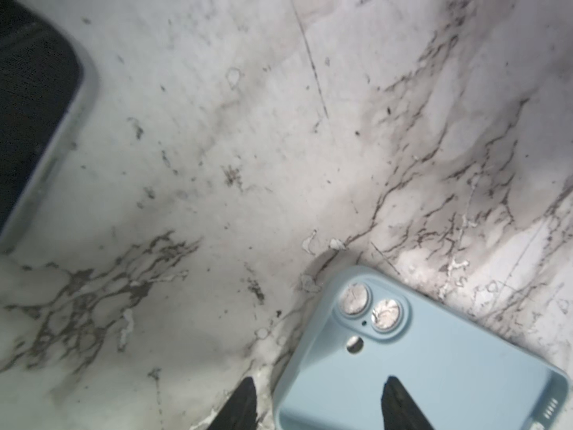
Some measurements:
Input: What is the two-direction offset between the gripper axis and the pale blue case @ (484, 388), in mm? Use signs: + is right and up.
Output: (90, -41)
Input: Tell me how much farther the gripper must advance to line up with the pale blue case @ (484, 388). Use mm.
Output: 31
